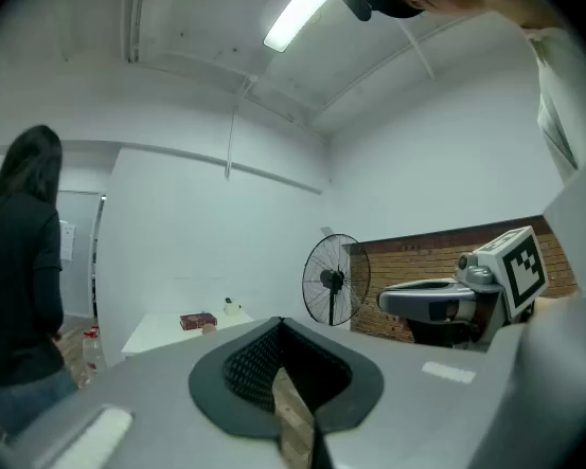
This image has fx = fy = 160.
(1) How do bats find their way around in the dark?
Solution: Many bats make high-pitched calls and listen for the echoes that bounce back.
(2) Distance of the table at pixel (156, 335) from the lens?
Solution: approx. 0.59 m
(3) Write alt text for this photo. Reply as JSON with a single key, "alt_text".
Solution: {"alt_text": "Wide-angle view from a gripper in a white-walled room, with a person in dark clothes on the left and a black-and-white square marker on a device on the right."}
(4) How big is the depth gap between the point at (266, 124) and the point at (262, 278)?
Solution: approx. 0.24 m
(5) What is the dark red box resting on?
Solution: A white table.
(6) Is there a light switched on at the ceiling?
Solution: Yes, there is.
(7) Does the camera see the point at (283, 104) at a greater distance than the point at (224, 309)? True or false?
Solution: true
